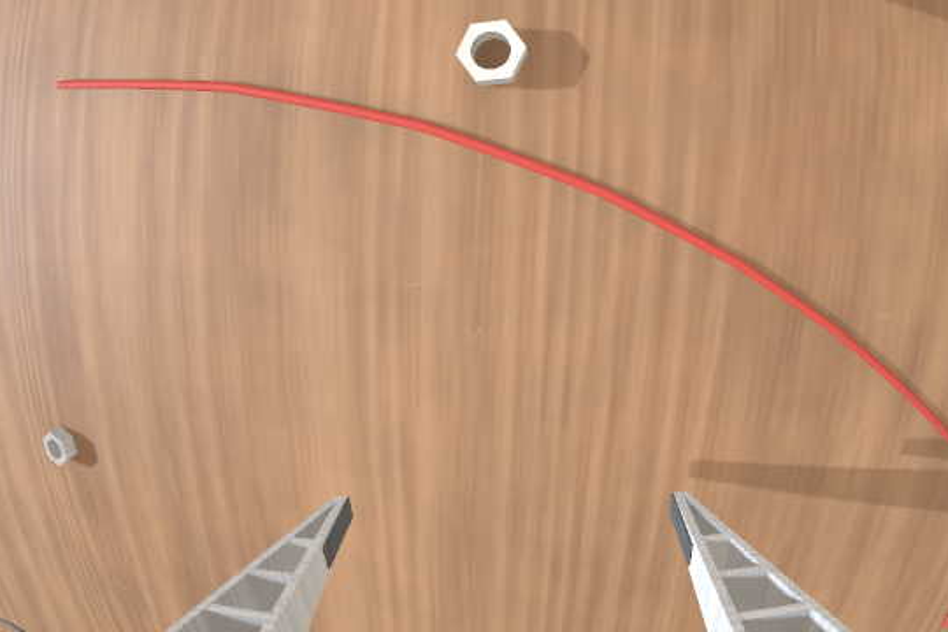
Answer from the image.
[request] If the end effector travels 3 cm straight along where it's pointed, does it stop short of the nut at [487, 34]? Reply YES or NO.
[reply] YES
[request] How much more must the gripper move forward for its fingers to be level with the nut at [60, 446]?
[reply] About 5.0 cm
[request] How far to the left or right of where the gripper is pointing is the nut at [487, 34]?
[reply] Left: 0.7 cm
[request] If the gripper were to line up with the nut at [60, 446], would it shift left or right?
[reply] Left
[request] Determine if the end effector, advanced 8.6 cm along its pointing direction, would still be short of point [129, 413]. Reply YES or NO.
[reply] NO
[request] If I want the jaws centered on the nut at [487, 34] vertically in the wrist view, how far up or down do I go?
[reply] Up: 13.4 cm
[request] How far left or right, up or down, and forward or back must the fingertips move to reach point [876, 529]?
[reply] Right: 16.0 cm, down: 5.8 cm and forward: 4.7 cm
